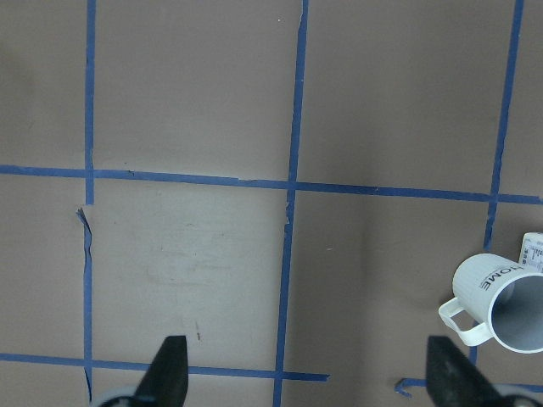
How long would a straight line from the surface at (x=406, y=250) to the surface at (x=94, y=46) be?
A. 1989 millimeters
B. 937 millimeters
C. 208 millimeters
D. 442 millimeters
D
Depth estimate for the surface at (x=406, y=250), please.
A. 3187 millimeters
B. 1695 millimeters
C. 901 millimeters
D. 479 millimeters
D
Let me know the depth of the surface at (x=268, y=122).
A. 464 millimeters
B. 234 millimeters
A
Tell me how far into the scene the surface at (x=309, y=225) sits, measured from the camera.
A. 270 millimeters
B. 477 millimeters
B
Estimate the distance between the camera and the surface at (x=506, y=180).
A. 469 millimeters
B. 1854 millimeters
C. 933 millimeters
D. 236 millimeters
A
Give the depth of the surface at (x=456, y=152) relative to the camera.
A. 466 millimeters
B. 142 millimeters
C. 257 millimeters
A
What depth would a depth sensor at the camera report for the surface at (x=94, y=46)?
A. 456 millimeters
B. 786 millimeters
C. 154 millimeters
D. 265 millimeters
A
